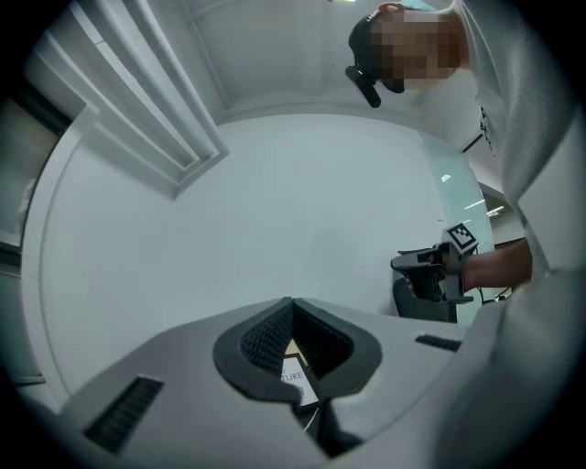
Question: For this image, determine the depth of pixel 368,230. Answer in a sentence.
Answer: It's roughly 86.3 cm from the lens.

Question: For this image, determine the depth of pixel 199,300. Answer in a sentence.
Answer: It's roughly 83.2 cm from the lens.

Question: For this image, determine the depth of pixel 351,124. Answer in a sentence.
Answer: It's roughly 109.3 cm from the lens.

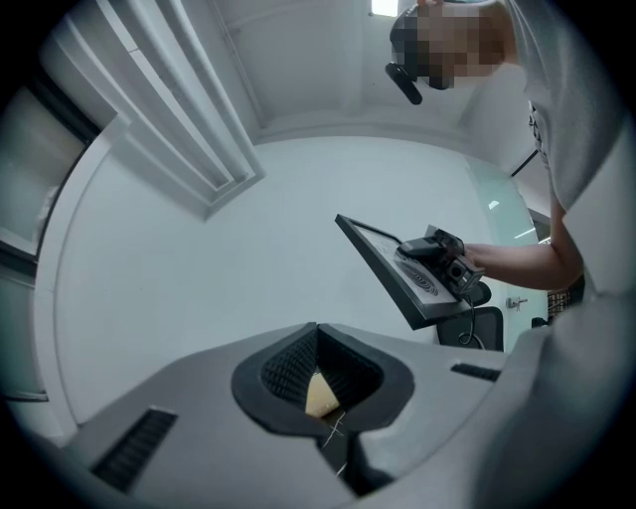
Question: For this image, determine the depth of pixel 303,117. Answer in a sentence.
Answer: It's roughly 163.7 cm from the lens.

Question: For this image, determine the depth of pixel 197,236. Answer in a sentence.
Answer: It's roughly 111.0 cm from the lens.

Question: For this image, determine the depth of pixel 349,128. Answer in a sentence.
Answer: It's roughly 150.6 cm from the lens.

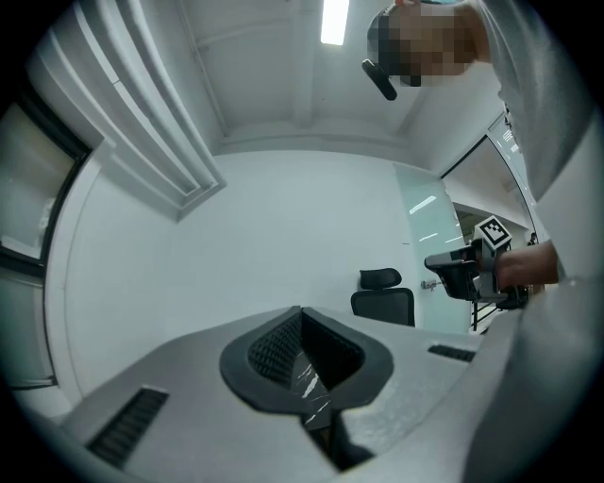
Question: For this image, determine the depth of pixel 348,258. Answer in a sentence.
Answer: It's roughly 118.2 cm from the lens.

Question: For this image, determine the depth of pixel 272,219. Answer in a sentence.
Answer: It's roughly 126.9 cm from the lens.

Question: For this image, determine the depth of pixel 287,209. Answer in a sentence.
Answer: It's roughly 129.8 cm from the lens.

